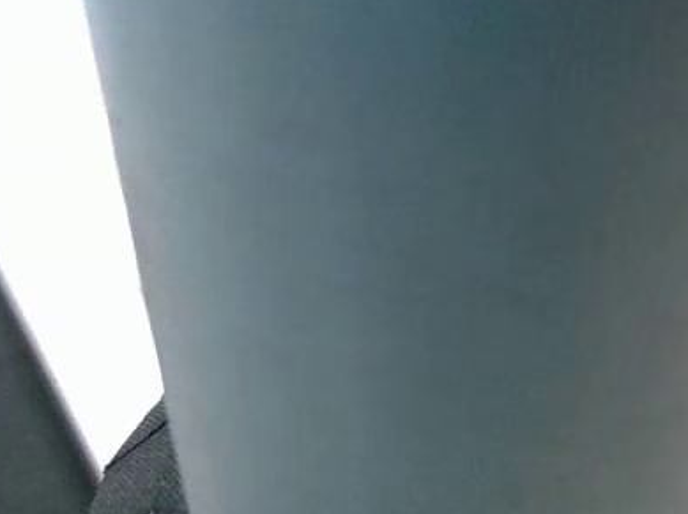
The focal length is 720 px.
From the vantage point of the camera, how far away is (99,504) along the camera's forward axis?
7.4 centimetres

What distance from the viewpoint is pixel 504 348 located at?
0.05 meters

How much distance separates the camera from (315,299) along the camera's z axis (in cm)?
5.0

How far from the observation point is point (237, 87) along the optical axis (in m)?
0.05

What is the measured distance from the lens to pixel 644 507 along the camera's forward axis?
0.182 ft

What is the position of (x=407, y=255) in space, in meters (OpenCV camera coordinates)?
(0.004, 0.000, 0.048)

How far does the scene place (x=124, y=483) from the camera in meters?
0.07

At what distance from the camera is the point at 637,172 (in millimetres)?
47

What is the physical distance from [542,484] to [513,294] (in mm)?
17

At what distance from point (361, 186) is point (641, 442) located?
0.03 metres

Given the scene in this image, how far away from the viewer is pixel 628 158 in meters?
0.05

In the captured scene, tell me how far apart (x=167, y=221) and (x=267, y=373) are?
0.045 ft

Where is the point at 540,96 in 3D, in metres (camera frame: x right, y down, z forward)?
(0.013, -0.010, 0.046)

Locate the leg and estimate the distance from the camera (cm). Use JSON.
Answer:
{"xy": [489, 232], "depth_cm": 4.7}

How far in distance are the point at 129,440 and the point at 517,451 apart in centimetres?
4.5
